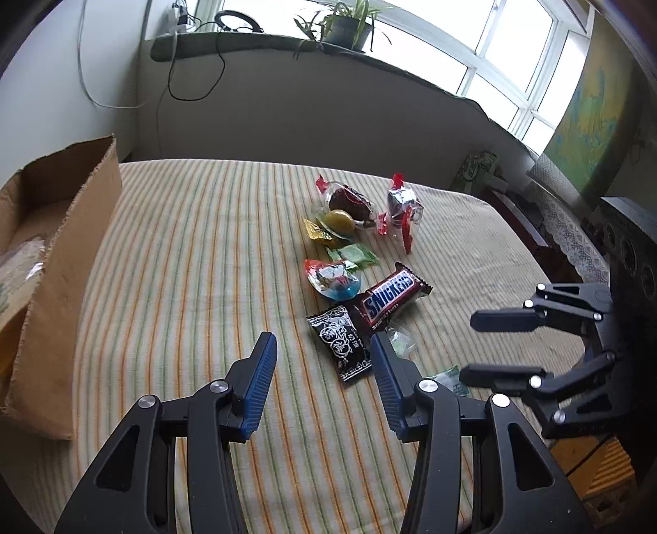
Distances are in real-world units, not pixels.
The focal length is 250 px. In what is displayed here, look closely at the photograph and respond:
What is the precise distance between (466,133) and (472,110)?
96mm

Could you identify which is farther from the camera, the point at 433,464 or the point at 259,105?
the point at 259,105

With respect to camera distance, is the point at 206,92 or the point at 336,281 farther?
the point at 206,92

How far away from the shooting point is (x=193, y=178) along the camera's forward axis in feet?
0.781

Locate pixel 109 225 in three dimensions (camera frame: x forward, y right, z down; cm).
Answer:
(16.8, -19.7, -4.3)

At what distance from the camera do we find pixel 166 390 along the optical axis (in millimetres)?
109

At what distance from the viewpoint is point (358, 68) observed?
0.499 metres

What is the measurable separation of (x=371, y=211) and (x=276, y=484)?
23.2 cm

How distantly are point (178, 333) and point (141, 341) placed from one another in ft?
0.088

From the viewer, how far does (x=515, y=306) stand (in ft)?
0.798

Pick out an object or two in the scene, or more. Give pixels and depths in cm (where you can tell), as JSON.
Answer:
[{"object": "tabletop", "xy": [196, 263], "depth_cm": 17.3}, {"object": "yellow round sweet", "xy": [340, 219], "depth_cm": 22.2}, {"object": "bright windows", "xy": [488, 53]}, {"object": "open cardboard box", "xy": [61, 287]}, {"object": "black packet", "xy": [342, 341], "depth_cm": 15.2}]

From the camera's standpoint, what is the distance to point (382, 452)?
119 millimetres

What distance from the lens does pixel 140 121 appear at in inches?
17.83

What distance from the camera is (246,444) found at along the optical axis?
0.105 m

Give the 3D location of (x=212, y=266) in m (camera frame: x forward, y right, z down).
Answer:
(0.175, -0.082, -0.004)

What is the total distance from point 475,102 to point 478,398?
0.898 meters

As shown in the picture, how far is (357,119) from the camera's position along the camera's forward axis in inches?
24.45

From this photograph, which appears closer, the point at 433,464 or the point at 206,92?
the point at 433,464
